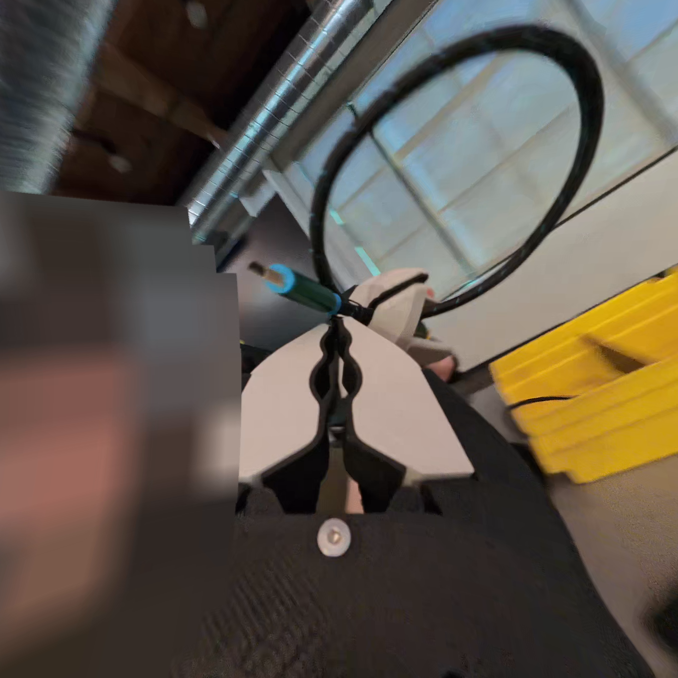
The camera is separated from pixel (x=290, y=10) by 2.27 meters.
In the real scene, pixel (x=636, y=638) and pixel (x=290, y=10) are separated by 3.55 meters, point to point.
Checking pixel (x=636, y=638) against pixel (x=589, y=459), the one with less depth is pixel (x=636, y=638).
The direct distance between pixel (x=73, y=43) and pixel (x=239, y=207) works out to 1.91 meters.
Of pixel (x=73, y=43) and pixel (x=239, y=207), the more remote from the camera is pixel (x=239, y=207).
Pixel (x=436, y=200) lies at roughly 2.63 meters from the camera.
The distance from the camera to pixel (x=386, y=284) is 0.14 meters.
